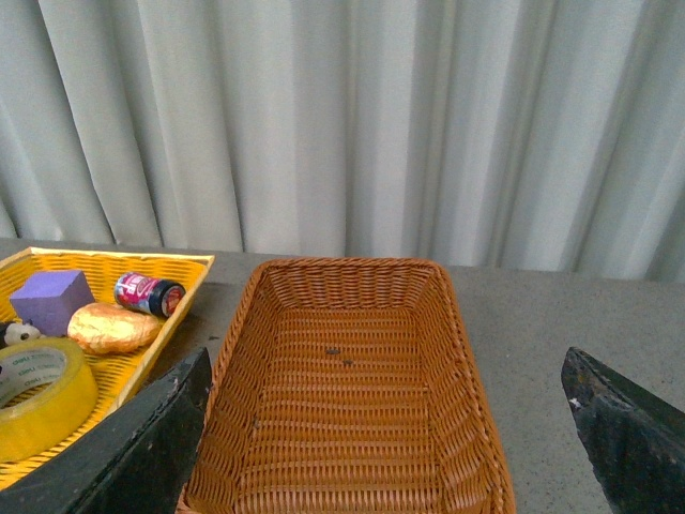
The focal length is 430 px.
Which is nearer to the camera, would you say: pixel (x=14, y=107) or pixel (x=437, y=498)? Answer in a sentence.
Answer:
Pretty sure it's pixel (x=437, y=498).
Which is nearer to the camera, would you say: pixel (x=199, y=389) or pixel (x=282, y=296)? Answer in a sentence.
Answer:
Pretty sure it's pixel (x=199, y=389).
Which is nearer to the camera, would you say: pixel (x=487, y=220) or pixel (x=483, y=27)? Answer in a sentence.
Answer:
Pretty sure it's pixel (x=483, y=27).
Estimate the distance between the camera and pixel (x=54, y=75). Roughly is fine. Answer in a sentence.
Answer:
The camera is 593 mm from pixel (x=54, y=75).
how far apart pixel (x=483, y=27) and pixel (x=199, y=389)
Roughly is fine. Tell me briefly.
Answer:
Estimated: 593 mm.
